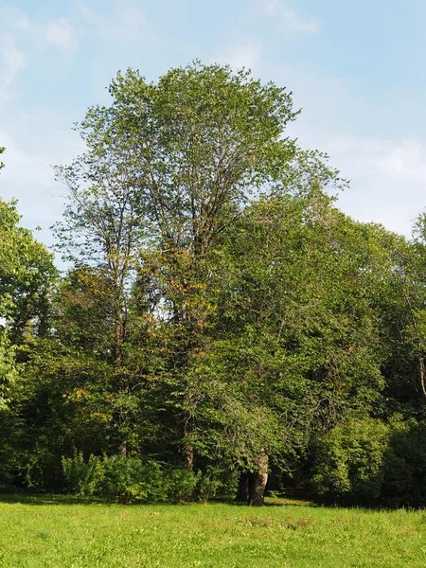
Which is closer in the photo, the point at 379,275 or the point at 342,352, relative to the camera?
the point at 342,352

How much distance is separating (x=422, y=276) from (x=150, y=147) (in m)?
18.7

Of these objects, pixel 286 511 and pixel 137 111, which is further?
pixel 137 111

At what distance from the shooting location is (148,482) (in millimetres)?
20844

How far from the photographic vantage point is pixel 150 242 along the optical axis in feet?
74.8

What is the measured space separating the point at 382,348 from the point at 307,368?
7.12 metres

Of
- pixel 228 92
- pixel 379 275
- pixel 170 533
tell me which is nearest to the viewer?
pixel 170 533

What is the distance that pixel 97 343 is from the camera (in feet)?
74.8

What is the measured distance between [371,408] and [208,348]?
973 centimetres

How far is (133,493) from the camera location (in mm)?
20000

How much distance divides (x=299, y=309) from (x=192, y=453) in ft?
25.5

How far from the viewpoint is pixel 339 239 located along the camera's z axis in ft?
96.8

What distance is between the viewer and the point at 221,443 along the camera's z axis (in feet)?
67.9

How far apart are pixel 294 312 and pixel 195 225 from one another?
231 inches

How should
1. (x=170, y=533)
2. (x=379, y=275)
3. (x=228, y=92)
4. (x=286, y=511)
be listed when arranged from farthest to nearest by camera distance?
1. (x=379, y=275)
2. (x=228, y=92)
3. (x=286, y=511)
4. (x=170, y=533)

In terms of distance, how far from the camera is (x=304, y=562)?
10.4 meters

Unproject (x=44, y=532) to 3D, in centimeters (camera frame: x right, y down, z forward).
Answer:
(-395, 584, 1263)

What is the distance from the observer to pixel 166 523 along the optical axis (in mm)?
15266

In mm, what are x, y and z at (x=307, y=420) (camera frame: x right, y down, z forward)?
(4095, 5947, 23375)

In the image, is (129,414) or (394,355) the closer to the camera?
(129,414)

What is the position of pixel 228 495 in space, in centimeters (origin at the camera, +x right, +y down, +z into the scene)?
(76, 1023, 2600)

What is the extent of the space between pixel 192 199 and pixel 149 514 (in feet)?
43.3

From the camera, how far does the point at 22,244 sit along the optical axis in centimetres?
2206
